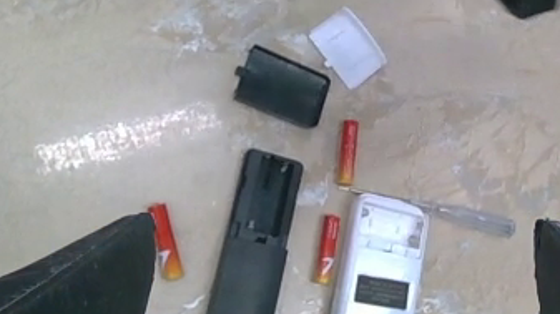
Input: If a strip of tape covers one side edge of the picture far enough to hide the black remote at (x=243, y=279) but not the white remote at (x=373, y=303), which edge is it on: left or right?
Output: left
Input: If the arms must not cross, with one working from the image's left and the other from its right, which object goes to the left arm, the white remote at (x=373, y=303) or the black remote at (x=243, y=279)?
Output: the black remote
